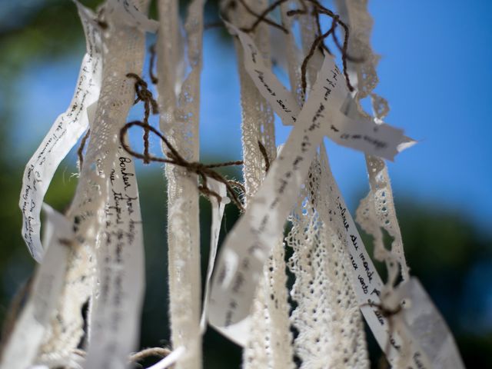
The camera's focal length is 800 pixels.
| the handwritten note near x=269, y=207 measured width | 2.2 centimeters |
